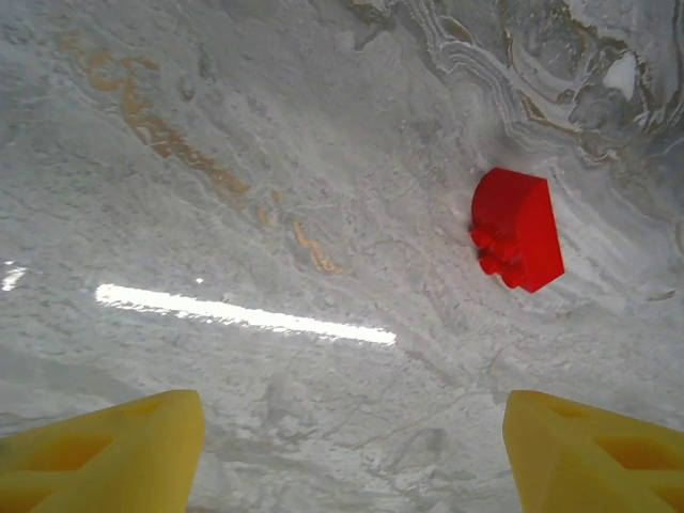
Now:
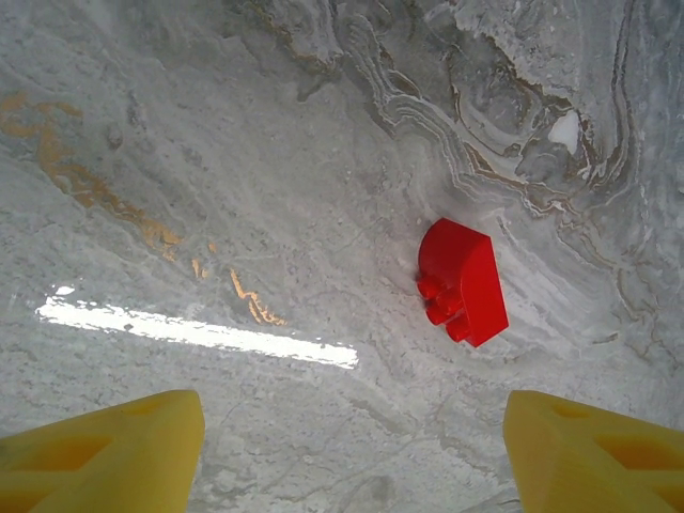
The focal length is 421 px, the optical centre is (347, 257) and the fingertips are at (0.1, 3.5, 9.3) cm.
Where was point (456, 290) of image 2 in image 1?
[512, 235]
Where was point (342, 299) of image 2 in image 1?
[398, 249]
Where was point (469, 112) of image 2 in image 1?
[522, 58]
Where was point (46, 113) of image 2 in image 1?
[128, 68]
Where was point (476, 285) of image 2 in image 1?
[531, 230]
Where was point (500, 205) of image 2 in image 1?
[553, 154]
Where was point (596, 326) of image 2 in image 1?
[652, 282]
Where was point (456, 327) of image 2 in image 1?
[512, 273]
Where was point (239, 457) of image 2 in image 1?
[302, 404]
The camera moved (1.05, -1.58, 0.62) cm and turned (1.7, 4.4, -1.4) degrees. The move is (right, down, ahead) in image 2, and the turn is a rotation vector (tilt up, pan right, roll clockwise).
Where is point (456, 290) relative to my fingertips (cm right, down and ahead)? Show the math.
In image 1: (512, 235)
Lens distortion: small
With the camera's turn undone = (512, 235) rotated by (-1.7, -4.4, 1.4) degrees = (476, 251)
Disparity in y = 251 - 290 = -39 px
Pixels from centre = 251 - 257 = -6 px
Depth = (focal length · move down - pixels from centre · move ahead) / disparity = (421 · (-1.58) - (-6) · 0.62) / (-39) = (-665.18 - (-3.72)) / (-39) = -661.46 / (-39) = 17.0 cm
Right of the camera = (x - centre x) · depth / focal length = (456 - 347) · 17.0 / 421 = 4.4 cm
Down from the camera = (y - centre y) · depth / focal length = (290 - 257) · 17.0 / 421 = 1.3 cm
From the fingertips = (right, down, depth) - fingertips = (4.4, 1.3, 17.0) - (0.1, 3.5, 9.3) = (4.3, -2.2, 7.7) cm
If I closed now, would that point be between the fingertips? no
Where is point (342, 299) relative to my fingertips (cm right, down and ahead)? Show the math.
In image 1: (398, 249)
Lens distortion: small
With the camera's turn undone = (398, 249) rotated by (-1.7, -4.4, 1.4) degrees = (365, 262)
Disparity in y = 262 - 299 = -37 px
Pixels from centre = 262 - 257 = 5 px
Depth = (focal length · move down - pixels from centre · move ahead) / disparity = (421 · (-1.58) - 5 · 0.62) / (-37) = (-665.18 - 3.1) / (-37) = -668.28 / (-37) = 18.1 cm
Right of the camera = (x - centre x) · depth / focal length = (342 - 347) · 18.1 / 421 = -0.2 cm
Down from the camera = (y - centre y) · depth / focal length = (299 - 257) · 18.1 / 421 = 1.8 cm
From the fingertips = (right, down, depth) - fingertips = (-0.2, 1.8, 18.1) - (0.1, 3.5, 9.3) = (-0.3, -1.7, 8.8) cm
If I closed now, would that point be between the fingertips? no
